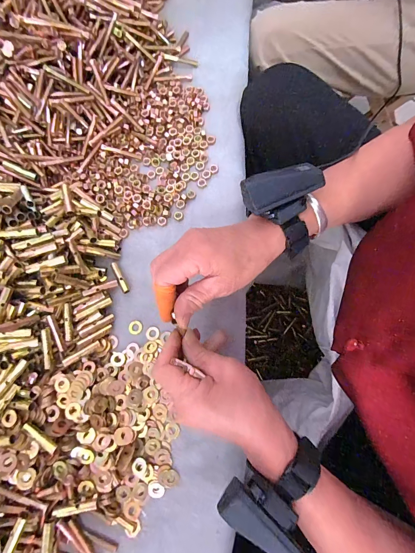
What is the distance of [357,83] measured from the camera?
0.533 meters

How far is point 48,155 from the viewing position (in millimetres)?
401

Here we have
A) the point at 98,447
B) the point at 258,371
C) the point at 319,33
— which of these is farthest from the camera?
the point at 258,371

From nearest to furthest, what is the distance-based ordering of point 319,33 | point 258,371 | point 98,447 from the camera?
point 98,447 < point 319,33 < point 258,371

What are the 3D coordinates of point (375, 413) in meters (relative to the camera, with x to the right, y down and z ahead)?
(0.148, 0.121, 0.259)

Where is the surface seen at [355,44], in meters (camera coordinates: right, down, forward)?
(0.240, -0.377, 0.478)

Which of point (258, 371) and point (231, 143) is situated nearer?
point (231, 143)

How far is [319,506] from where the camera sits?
242 millimetres

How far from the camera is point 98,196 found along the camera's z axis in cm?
39.0

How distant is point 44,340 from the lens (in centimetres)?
33.3

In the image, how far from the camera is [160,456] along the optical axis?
320 mm

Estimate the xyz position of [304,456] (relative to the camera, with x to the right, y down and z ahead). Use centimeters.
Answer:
(8.2, 15.3, 25.1)

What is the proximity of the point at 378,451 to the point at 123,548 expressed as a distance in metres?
0.269

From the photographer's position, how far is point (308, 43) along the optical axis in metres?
0.469

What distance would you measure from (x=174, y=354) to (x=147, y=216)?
7.89 inches

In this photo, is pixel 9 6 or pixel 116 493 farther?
pixel 9 6

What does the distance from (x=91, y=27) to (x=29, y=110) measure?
0.470 ft

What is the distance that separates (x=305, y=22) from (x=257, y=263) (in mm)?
425

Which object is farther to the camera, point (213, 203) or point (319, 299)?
point (319, 299)

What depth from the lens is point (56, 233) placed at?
13.66 inches

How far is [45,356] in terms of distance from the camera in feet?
1.072

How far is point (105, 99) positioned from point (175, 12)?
0.687 ft

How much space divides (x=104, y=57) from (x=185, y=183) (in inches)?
8.18
